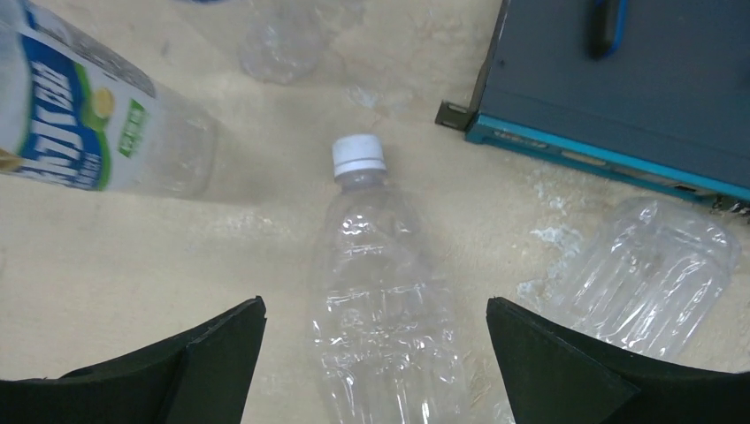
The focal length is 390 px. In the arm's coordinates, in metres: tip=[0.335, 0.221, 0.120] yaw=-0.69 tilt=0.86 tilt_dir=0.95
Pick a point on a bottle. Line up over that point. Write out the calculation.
Bottle: at (386, 352)
Going straight down, the gripper lands at: (388, 291)
Error right in the picture ≈ -0.002 m
Error up in the picture ≈ -0.039 m
Picture right, in the arm's axes = (cos(yaw), sin(yaw)) = (cos(-0.69), sin(-0.69)) = (0.771, -0.637)
Picture up, in the arm's axes = (-sin(yaw), cos(yaw)) = (0.637, 0.771)
Move = error right * picture right + error up * picture up = -0.002 * (0.771, -0.637) + (-0.039) * (0.637, 0.771) = (-0.026, -0.029) m
New position = tip + move = (0.335, 0.221) + (-0.026, -0.029) = (0.309, 0.192) m
Distance to move = sqrt((-0.026)^2 + (-0.029)^2) = 0.039 m
Already lined up (within 0.02 m)? 0.039 >= 0.02, so no
